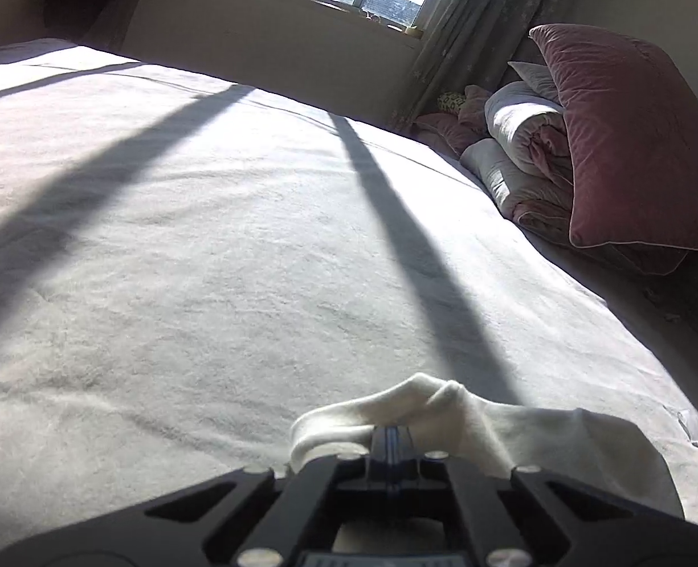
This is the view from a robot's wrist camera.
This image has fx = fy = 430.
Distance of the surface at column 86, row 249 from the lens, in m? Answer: 0.210 metres
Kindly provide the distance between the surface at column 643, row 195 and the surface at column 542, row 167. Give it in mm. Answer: 232 millimetres
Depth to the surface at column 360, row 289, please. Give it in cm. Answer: 29.0 centimetres
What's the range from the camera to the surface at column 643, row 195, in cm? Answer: 58.6 centimetres
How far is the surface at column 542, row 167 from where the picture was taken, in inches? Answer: 30.6 inches
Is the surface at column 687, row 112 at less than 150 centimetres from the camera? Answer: yes
